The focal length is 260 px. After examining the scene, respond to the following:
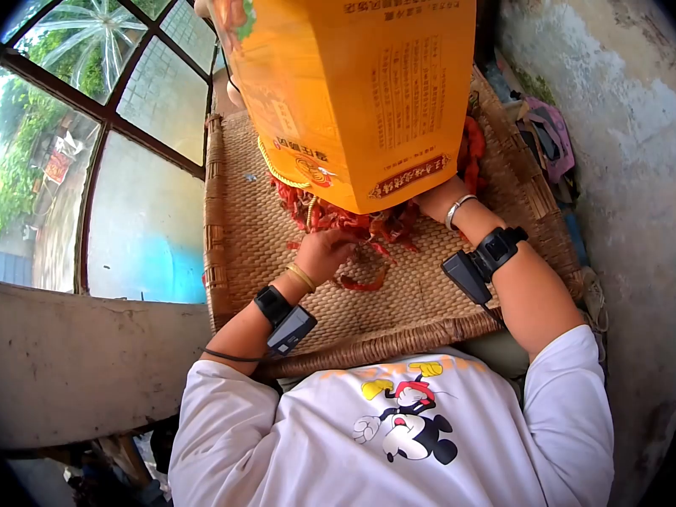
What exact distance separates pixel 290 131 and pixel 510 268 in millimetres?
254

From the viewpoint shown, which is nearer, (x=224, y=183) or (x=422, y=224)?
(x=422, y=224)

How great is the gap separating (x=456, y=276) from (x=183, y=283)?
87.9 cm

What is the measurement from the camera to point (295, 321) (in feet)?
1.045

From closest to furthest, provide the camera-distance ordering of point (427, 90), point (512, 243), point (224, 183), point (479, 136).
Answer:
point (427, 90)
point (512, 243)
point (479, 136)
point (224, 183)

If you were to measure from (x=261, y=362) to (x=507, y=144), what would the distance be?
51.3 cm

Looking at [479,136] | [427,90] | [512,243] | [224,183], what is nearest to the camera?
[427,90]

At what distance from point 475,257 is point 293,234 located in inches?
13.45

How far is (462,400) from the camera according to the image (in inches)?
8.07

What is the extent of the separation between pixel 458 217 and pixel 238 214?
416 millimetres

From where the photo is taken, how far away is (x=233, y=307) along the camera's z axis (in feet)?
1.403

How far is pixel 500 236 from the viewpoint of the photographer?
0.240m

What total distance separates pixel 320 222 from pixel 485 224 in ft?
0.848

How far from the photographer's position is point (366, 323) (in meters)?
0.438

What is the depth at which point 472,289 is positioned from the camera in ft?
0.880

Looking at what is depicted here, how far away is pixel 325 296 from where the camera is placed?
46.9 centimetres

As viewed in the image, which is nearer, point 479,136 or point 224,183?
point 479,136

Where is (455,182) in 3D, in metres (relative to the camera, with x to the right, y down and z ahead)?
(0.149, -0.090, 0.298)

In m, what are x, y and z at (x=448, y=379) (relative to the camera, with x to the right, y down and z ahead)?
(0.117, 0.136, 0.236)

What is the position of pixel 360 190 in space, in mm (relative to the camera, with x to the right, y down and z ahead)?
(22, -61, 244)

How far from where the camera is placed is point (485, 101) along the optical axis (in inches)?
13.57

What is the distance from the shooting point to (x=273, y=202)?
0.527 meters
